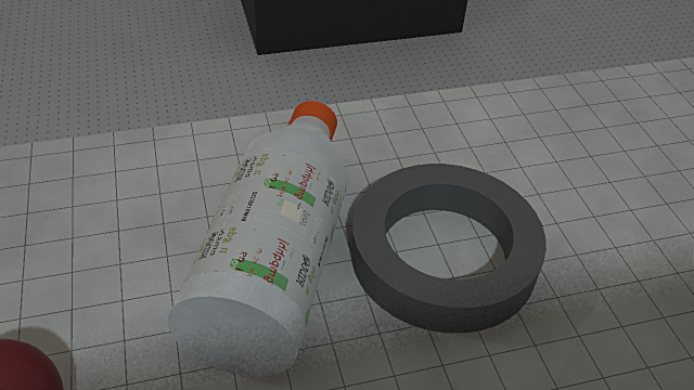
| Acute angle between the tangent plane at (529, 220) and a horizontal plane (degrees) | 0 |
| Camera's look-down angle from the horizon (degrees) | 45 |
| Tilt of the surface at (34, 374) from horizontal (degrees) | 49 |
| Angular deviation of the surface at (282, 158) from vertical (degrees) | 89 |
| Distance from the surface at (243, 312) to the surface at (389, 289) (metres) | 0.093 |
